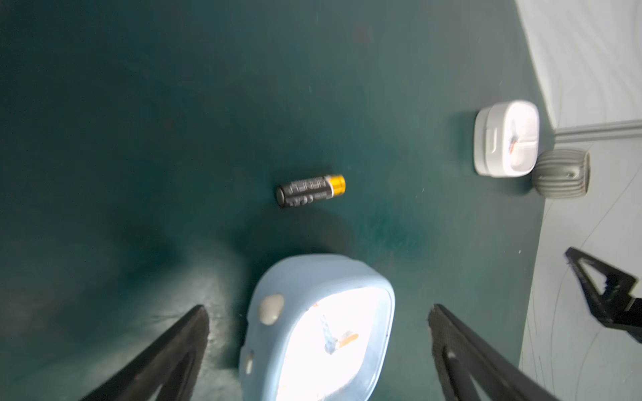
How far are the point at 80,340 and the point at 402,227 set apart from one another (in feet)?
0.725

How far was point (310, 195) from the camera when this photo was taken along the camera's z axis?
143 mm

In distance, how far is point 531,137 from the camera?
0.989ft

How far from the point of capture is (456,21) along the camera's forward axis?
254 millimetres

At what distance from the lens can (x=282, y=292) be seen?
0.373ft

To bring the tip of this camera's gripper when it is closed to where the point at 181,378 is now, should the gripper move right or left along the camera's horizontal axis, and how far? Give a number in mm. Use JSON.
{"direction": "left", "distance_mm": 49}

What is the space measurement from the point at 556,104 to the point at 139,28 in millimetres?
809

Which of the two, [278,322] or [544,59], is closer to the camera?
[278,322]

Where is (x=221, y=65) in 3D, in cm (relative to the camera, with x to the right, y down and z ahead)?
(-5.0, -6.2, 11.5)

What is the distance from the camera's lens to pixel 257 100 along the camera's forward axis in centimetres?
12.7

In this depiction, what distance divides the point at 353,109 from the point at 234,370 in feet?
0.587

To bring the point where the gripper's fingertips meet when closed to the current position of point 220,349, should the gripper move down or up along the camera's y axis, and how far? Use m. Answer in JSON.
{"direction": "down", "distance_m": 0.031}

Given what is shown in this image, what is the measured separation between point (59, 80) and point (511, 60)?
0.539 meters

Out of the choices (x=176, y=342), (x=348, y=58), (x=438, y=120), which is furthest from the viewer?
(x=438, y=120)

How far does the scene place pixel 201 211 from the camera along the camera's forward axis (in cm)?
11.4

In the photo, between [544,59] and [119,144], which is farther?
[544,59]

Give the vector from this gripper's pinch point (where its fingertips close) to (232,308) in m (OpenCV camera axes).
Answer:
(-0.049, 0.010, 0.032)

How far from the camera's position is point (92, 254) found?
92mm

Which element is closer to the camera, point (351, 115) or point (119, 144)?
point (119, 144)

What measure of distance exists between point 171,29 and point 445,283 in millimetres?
338

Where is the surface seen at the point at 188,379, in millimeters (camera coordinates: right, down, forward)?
(-47, 63, 82)

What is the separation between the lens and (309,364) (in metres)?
0.132

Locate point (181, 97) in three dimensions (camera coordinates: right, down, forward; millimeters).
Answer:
(-65, -43, 106)

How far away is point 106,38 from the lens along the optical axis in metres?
0.090

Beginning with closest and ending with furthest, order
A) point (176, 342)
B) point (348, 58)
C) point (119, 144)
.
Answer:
point (176, 342) → point (119, 144) → point (348, 58)

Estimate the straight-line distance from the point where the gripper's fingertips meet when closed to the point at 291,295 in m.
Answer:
0.021

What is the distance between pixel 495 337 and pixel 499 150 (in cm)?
35.3
